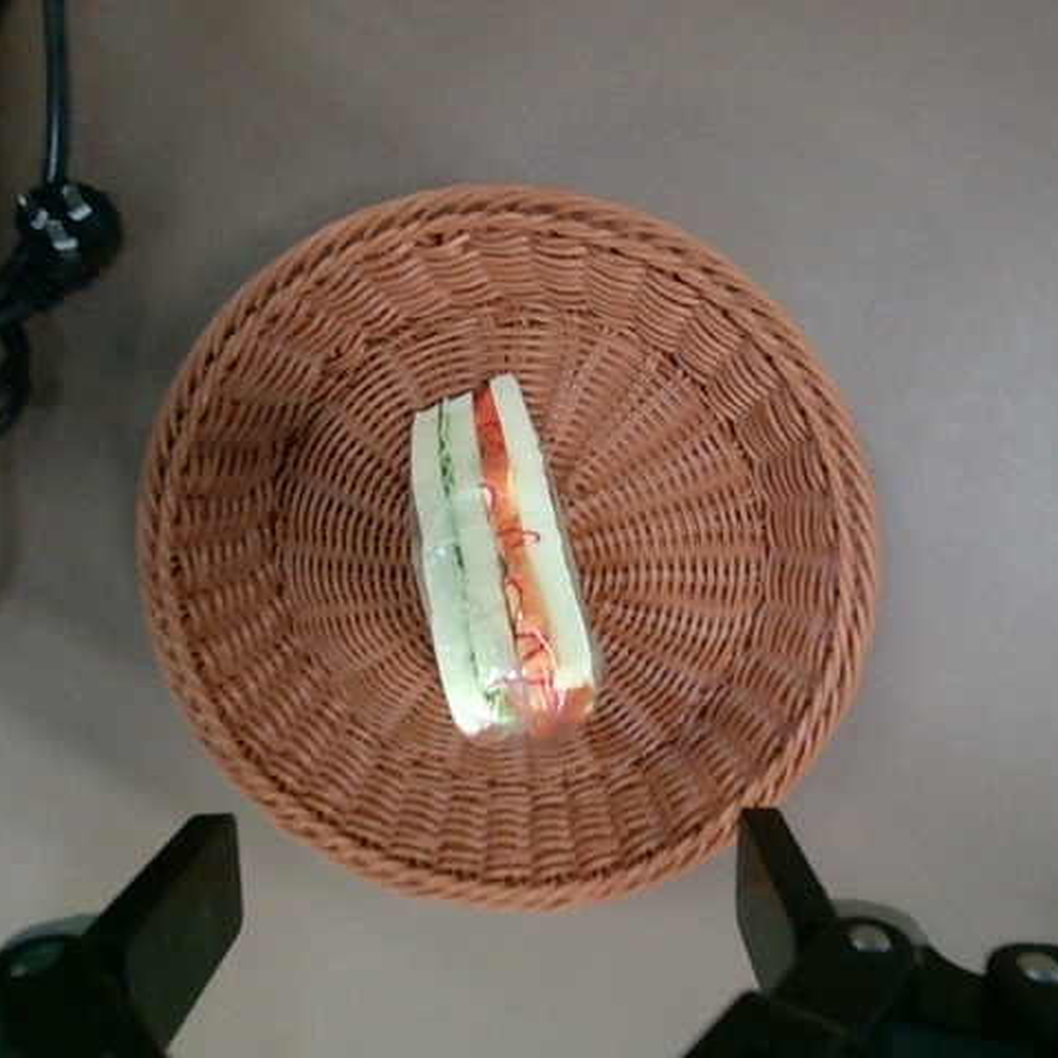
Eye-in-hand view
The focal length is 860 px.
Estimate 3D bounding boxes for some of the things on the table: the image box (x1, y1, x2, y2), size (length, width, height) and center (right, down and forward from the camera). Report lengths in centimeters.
- black power plug: [15, 179, 123, 311], [5.6, 3.2, 3.0], [-19.3, -11.9, 38.0] cm

